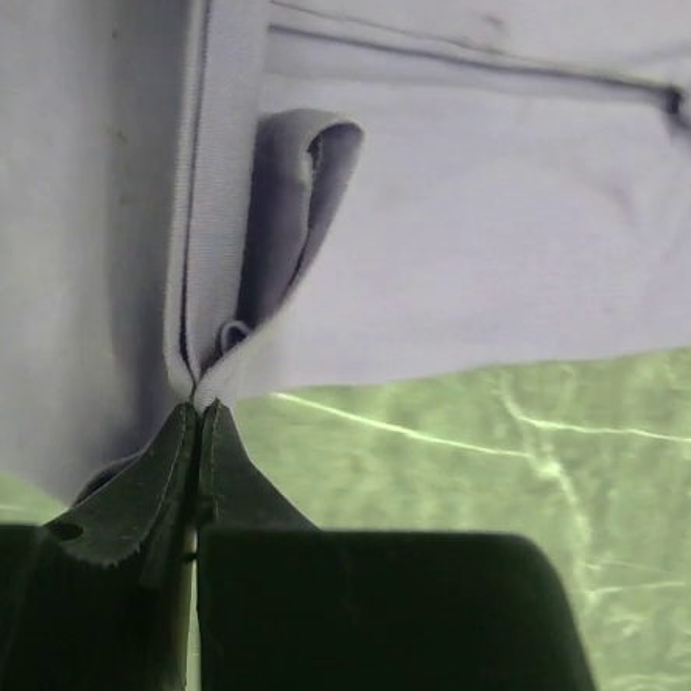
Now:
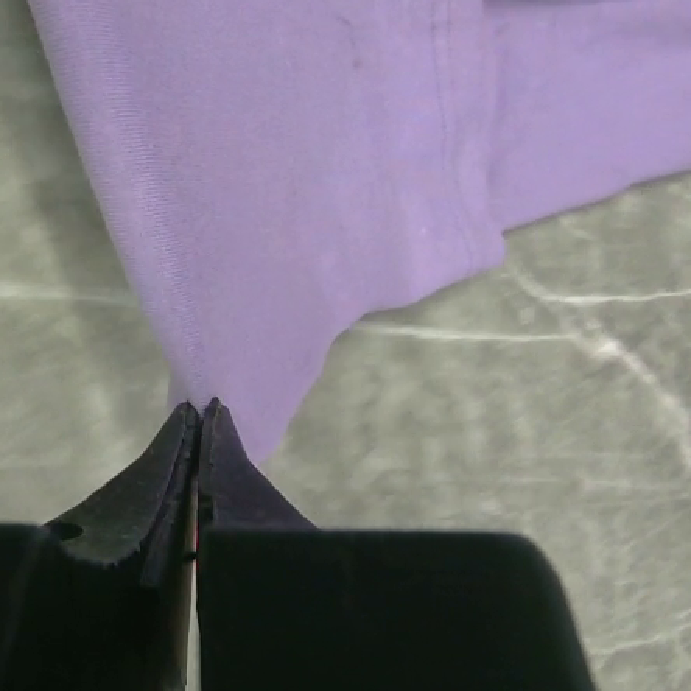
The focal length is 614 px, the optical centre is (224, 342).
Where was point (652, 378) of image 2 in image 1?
[575, 500]
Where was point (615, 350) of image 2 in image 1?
[556, 472]
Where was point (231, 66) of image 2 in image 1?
hidden
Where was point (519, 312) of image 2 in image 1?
[495, 426]
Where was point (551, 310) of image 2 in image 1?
[520, 429]
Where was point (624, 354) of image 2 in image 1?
[562, 476]
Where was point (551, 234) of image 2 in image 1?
[543, 362]
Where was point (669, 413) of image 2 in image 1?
[577, 529]
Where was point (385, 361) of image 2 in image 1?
[369, 453]
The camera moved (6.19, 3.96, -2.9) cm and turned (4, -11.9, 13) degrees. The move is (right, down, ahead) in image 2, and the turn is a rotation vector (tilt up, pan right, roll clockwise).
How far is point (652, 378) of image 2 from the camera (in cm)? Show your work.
Match in image 1: (575, 500)
Lens distortion: small
Without the rotation = (575, 500) rotated by (-4, 11.9, -13) degrees = (818, 462)
Disparity in x = 818 − 652 = 166 px
Pixels from centre = 818 − 224 = 594 px
Depth = (focal length × move right − pixels from centre × move ahead) ÷ disparity = (614 × 6.19 − 594 × (-2.9)) ÷ 166 = (3800.66 − (-1722.6)) ÷ 166 = 5523.26 ÷ 166 = 33.3 cm
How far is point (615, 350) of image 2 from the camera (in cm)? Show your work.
Match in image 1: (556, 472)
Lens distortion: small
Without the rotation = (556, 472) rotated by (-4, 11.9, -13) degrees = (782, 433)
Disparity in x = 782 − 615 = 167 px
Pixels from centre = 782 − 224 = 558 px
Depth = (focal length × move right − pixels from centre × move ahead) ÷ disparity = (614 × 6.19 − 558 × (-2.9)) ÷ 167 = (3800.66 − (-1618.2)) ÷ 167 = 5418.86 ÷ 167 = 32.4 cm
